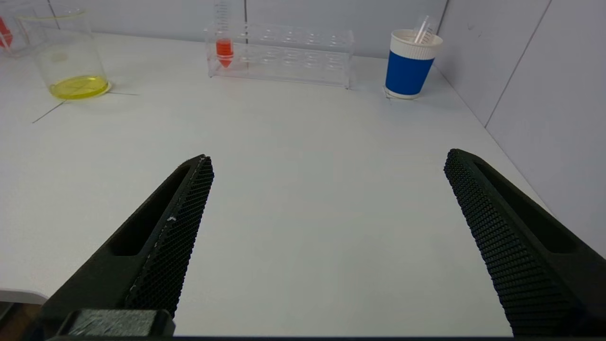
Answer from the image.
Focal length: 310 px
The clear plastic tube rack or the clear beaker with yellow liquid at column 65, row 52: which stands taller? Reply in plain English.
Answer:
The clear beaker with yellow liquid is taller.
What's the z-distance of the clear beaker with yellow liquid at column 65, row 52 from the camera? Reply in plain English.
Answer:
The clear beaker with yellow liquid at column 65, row 52 sits about 38.7 cm away.
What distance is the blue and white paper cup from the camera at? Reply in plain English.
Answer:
Around 45.9 cm.
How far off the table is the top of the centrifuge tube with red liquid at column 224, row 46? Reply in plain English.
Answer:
Its top is 5.5 cm up.
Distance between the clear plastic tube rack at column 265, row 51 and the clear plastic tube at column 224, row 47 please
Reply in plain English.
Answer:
13.9 cm or so.
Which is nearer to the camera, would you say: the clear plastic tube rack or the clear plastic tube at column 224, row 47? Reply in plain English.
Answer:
The nearer one is the clear plastic tube.
